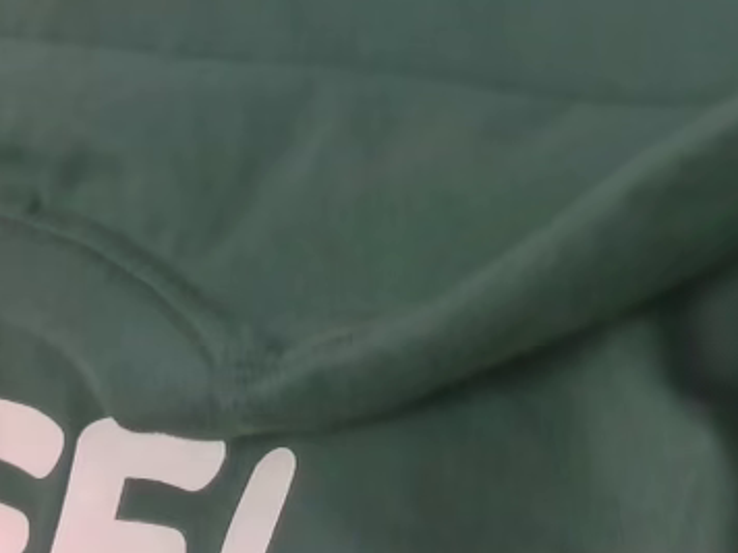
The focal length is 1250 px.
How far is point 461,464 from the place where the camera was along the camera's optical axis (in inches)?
9.32

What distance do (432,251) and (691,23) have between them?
71 mm

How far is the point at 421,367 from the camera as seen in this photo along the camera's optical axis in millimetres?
247

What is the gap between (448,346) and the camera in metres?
0.246

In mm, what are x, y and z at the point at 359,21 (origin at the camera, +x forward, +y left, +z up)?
(289, 2, 59)

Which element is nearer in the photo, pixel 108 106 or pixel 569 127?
pixel 569 127

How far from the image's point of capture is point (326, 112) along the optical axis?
28.2cm

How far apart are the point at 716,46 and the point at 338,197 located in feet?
0.278

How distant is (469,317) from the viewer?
9.63 inches

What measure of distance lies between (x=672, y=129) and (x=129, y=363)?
12.5 centimetres

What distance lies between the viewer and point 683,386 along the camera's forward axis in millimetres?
225

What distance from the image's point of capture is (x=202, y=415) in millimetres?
263

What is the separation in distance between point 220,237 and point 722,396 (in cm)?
11.7

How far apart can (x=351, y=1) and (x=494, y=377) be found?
0.337ft

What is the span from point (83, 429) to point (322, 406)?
0.057m

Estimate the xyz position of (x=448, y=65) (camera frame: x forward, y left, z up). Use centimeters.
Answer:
(27.3, -1.7, 4.6)

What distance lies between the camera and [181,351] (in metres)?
0.272

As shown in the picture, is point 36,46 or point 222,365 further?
point 36,46

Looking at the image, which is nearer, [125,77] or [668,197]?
[668,197]

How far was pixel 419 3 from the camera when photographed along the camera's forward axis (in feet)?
0.930

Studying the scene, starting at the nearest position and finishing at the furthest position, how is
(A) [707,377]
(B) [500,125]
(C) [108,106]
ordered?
(A) [707,377] < (B) [500,125] < (C) [108,106]

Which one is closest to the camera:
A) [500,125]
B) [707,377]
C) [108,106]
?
[707,377]

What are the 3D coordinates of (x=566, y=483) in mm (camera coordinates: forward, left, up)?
(227, -36, -38)
